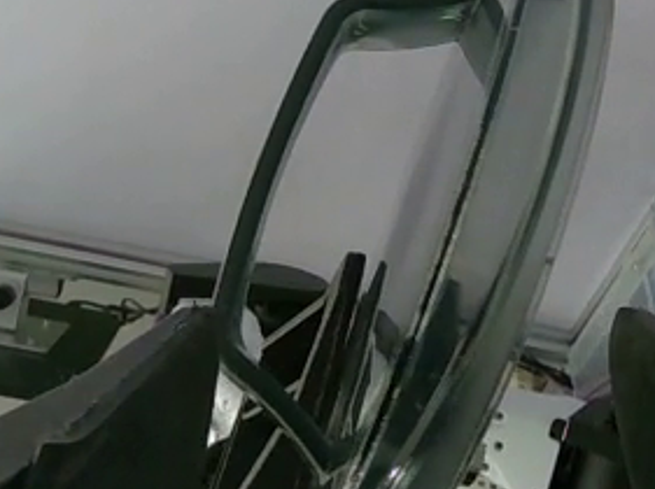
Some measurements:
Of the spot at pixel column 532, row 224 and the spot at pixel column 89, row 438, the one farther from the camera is the spot at pixel column 532, row 224.
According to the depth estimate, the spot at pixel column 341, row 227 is 85.3 centimetres from the camera.
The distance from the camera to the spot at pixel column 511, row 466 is 55.8 centimetres.
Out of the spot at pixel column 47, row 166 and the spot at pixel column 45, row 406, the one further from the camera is the spot at pixel column 47, row 166.
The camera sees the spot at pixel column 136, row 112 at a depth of 79.1 centimetres.
